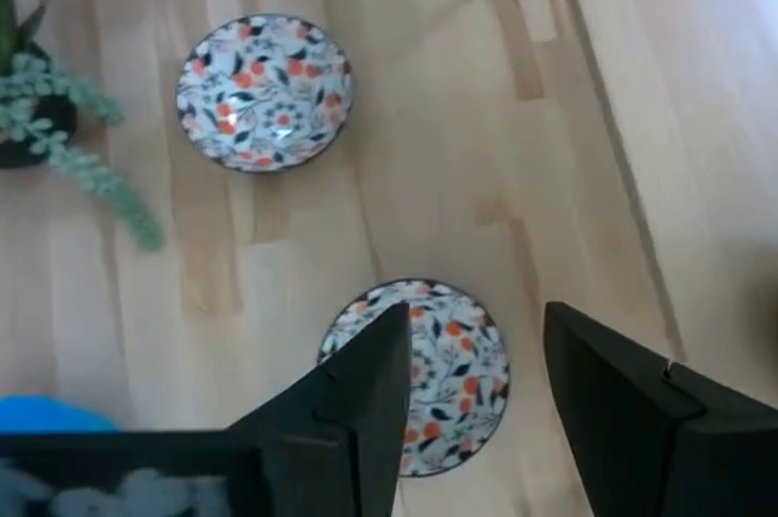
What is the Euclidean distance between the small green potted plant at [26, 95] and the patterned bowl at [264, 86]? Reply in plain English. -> Between the small green potted plant at [26, 95] and the patterned bowl at [264, 86], the distance is 14.7 centimetres.
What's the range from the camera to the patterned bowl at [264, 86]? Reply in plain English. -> In this image, the depth of the patterned bowl at [264, 86] is roughly 37.1 centimetres.
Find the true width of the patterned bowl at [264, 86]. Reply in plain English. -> The true width of the patterned bowl at [264, 86] is 11.9 centimetres.
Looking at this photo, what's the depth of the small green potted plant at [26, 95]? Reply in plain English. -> From where the picture was taken, the small green potted plant at [26, 95] is about 30.7 centimetres away.
